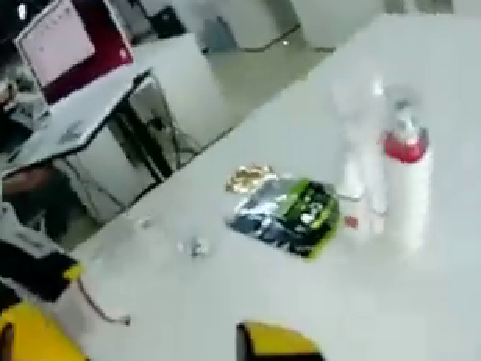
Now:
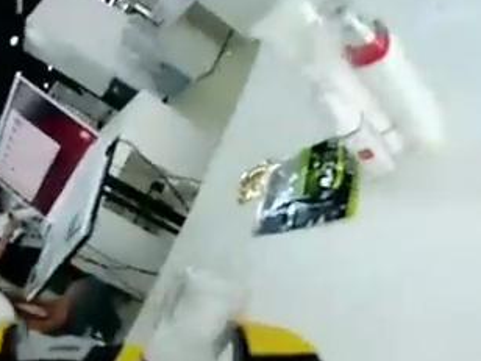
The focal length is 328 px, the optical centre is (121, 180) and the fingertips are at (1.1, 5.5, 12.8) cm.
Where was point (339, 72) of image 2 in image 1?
[370, 149]
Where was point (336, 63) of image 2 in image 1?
[373, 140]
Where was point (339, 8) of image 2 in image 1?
[402, 102]
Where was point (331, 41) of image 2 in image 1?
[381, 120]
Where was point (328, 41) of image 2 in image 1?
[379, 118]
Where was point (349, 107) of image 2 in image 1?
[360, 178]
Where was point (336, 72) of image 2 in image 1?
[368, 147]
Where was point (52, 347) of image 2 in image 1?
[19, 234]
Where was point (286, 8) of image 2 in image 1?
[362, 72]
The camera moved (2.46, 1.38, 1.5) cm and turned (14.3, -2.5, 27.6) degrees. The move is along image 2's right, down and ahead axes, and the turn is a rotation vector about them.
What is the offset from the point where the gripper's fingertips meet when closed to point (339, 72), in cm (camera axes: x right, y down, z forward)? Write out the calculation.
In image 1: (370, 149)
Lens distortion: too large to triangulate
Estimated depth ≈ 21.0 cm
Right of the camera ≈ 17.4 cm
Down from the camera ≈ -8.7 cm
Offset = (right, down, depth) - fingertips = (17.4, -8.7, 21.0) - (1.1, 5.5, 12.8) = (16.3, -14.2, 8.2) cm
Between the fingers? no
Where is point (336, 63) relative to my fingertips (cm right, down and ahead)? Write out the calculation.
In image 1: (373, 140)
Lens distortion: too large to triangulate
Estimated depth ≈ 20.7 cm
Right of the camera ≈ 17.0 cm
Down from the camera ≈ -9.3 cm
Offset = (right, down, depth) - fingertips = (17.0, -9.3, 20.7) - (1.1, 5.5, 12.8) = (15.9, -14.8, 7.9) cm
Between the fingers? no
